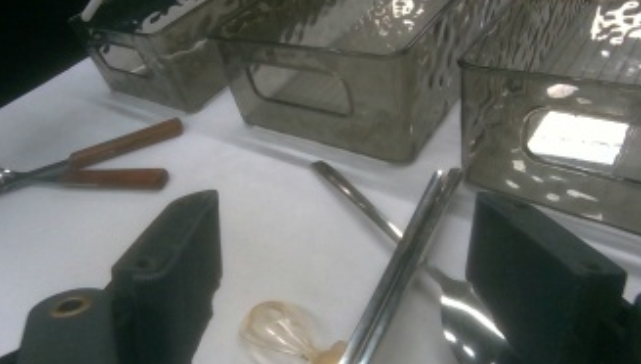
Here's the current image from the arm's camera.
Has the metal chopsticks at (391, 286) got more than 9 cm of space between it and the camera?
yes
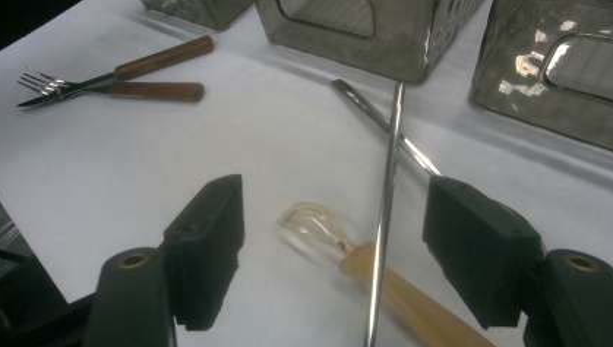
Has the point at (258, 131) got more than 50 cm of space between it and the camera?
no
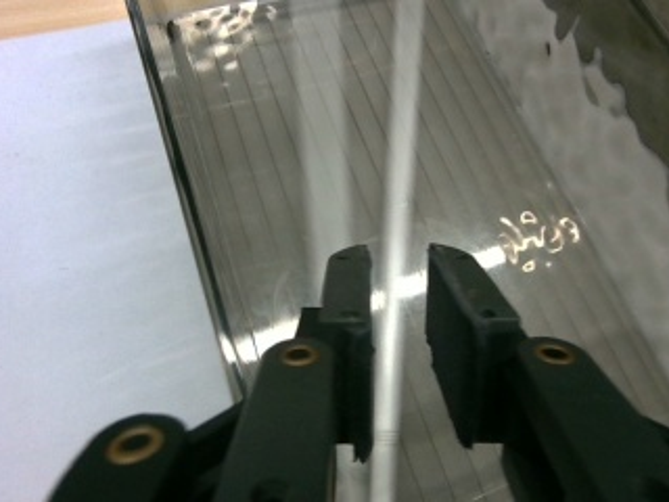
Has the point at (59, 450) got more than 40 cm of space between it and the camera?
no
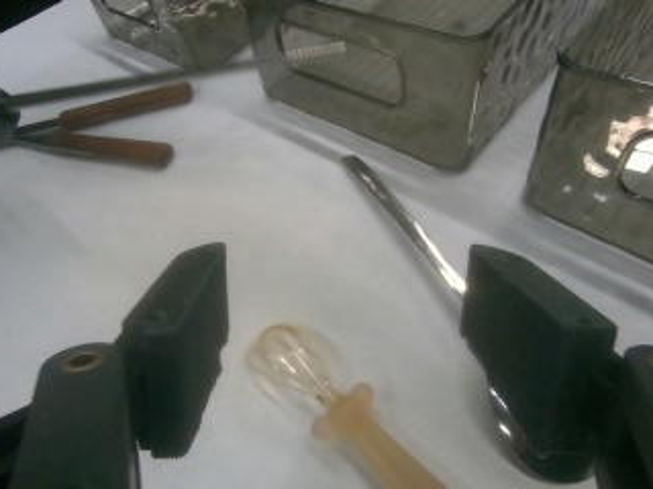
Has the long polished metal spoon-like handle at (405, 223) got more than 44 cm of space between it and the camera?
no
